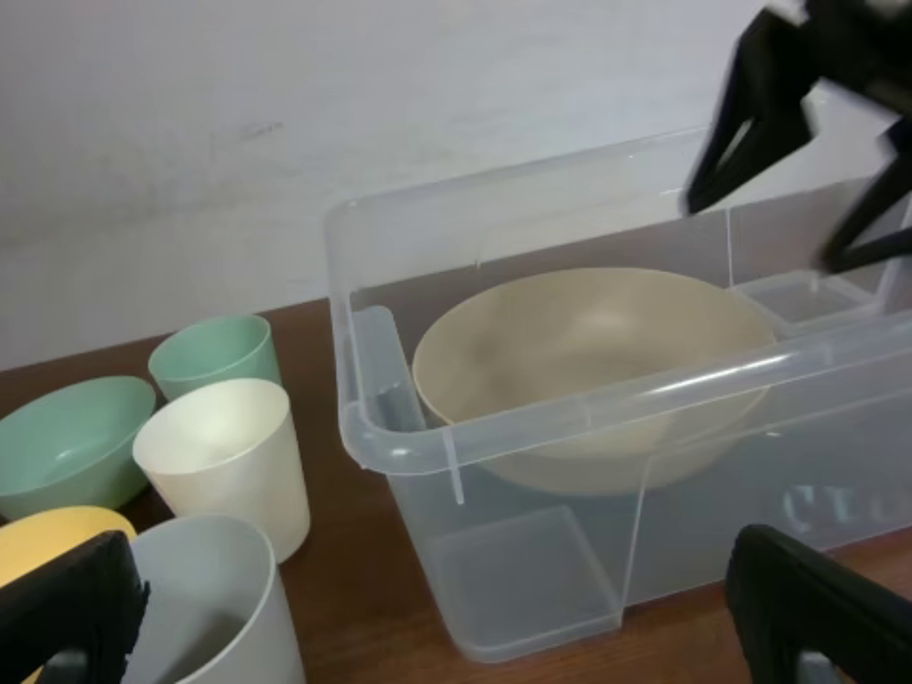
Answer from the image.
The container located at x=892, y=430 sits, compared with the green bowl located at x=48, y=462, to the right in the photo.
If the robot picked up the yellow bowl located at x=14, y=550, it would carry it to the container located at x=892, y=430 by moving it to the right in the frame.
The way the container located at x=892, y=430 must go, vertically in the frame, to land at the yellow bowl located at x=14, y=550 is down.
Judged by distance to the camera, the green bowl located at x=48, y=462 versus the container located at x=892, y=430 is farther.
